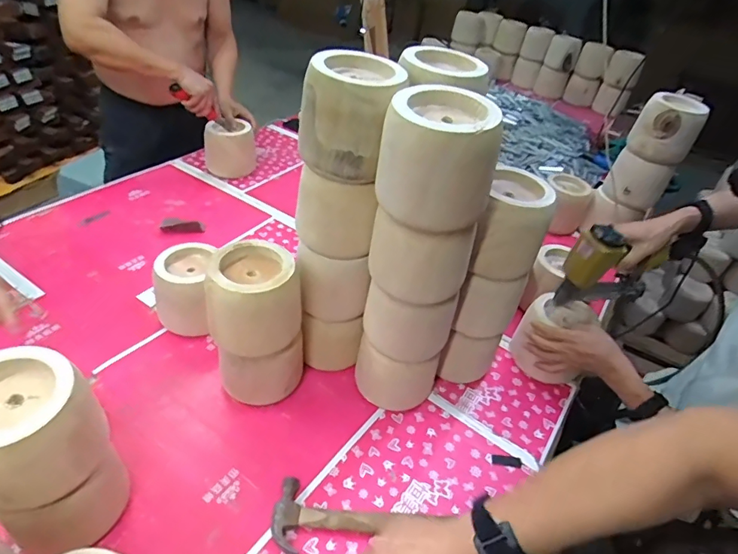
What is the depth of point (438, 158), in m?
0.496
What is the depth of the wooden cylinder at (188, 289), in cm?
88.3
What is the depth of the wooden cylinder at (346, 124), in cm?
61.2
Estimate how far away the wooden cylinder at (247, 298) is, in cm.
71.0
